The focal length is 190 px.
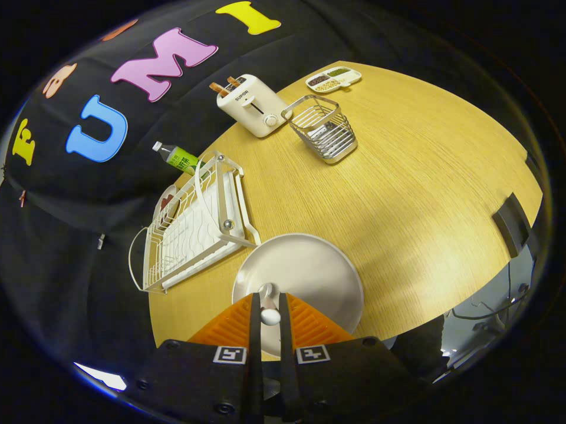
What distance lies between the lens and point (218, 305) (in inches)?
12.65

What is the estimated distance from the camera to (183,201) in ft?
1.828

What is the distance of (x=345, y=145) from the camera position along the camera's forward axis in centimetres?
27.2

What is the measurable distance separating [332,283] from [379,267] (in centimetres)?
6.1

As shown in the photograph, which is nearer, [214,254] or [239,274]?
[239,274]

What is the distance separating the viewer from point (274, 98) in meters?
0.370

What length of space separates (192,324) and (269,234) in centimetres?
32.1

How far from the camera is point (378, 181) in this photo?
0.243 m

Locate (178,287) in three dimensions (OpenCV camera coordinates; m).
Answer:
(-0.280, 0.232, 0.431)

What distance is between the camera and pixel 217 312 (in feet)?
1.033

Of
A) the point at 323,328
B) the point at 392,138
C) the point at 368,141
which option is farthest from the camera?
the point at 368,141

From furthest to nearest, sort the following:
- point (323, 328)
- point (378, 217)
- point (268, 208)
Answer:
point (268, 208) > point (378, 217) > point (323, 328)

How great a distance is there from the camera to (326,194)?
28.6cm

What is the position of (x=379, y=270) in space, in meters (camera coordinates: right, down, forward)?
(0.114, 0.076, 0.194)

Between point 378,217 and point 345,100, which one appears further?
point 345,100

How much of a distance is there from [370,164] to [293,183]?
136 millimetres

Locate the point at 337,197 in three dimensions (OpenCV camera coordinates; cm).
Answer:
(7.9, -2.4, 27.2)

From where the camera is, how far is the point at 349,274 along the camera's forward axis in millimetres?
203

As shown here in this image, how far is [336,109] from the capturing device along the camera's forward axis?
0.219 metres

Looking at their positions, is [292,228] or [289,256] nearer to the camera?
[289,256]

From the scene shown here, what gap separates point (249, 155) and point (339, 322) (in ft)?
1.460

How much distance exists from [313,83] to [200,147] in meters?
0.537

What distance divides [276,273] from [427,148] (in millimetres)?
315
